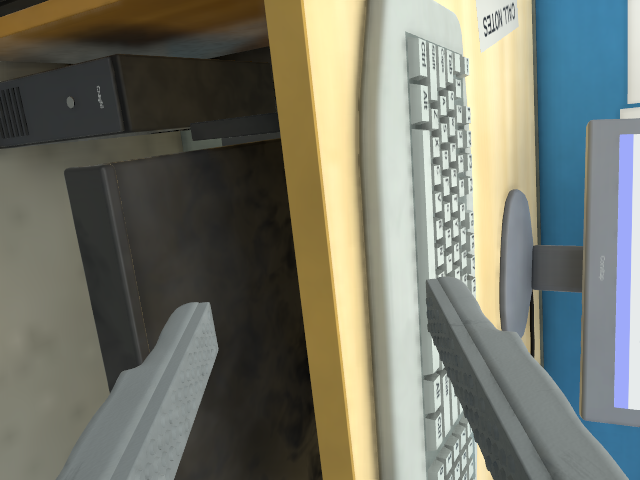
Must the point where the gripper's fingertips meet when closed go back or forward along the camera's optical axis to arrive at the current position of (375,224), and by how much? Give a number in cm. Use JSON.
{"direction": "forward", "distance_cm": 15.6}

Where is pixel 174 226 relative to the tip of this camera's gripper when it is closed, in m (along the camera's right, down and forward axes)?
(-0.090, -0.031, 0.170)

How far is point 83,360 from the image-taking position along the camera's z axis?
3.334ft

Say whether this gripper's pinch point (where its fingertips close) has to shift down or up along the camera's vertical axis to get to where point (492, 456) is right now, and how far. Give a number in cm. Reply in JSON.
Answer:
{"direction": "down", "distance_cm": 1.9}

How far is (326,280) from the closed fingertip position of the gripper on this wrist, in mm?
137

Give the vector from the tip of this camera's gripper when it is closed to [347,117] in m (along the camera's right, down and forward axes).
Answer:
(0.016, -0.093, 0.145)

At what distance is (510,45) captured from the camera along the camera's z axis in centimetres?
68.0

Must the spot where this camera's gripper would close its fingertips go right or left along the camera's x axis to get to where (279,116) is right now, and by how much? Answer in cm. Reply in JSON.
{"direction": "left", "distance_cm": 2.2}

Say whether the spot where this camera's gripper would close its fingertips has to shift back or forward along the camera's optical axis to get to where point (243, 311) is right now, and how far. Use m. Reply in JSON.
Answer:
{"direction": "forward", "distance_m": 0.230}

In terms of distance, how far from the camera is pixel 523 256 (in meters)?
0.676

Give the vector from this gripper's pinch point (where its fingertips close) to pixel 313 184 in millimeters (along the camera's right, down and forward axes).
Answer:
(-4, -53, 126)

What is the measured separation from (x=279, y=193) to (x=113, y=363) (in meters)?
0.183

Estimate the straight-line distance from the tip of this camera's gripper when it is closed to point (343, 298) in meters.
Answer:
0.145

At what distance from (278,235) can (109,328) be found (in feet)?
0.528

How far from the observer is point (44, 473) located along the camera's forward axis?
3.127 feet

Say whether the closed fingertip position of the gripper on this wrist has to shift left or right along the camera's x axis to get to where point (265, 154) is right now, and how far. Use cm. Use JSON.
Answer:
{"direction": "left", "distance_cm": 4.2}

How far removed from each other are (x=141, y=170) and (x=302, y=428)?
10.61 inches

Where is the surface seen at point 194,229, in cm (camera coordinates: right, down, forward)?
(-8.1, -0.7, 35.2)

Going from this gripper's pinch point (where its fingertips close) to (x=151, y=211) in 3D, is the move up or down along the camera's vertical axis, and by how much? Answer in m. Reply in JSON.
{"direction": "up", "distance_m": 0.040}

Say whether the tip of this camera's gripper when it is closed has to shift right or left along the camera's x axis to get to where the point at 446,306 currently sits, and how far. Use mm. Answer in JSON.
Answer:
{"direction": "right", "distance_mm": 33}
